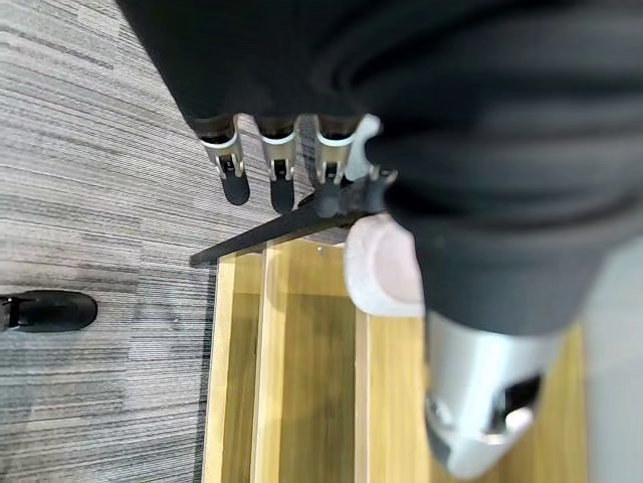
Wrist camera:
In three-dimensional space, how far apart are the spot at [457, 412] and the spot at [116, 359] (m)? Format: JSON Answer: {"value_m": 0.631}
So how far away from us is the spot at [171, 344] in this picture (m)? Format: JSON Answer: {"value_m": 0.597}
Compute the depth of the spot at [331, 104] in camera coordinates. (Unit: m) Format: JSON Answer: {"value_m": 0.069}
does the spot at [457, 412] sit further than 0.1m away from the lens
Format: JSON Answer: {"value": false}
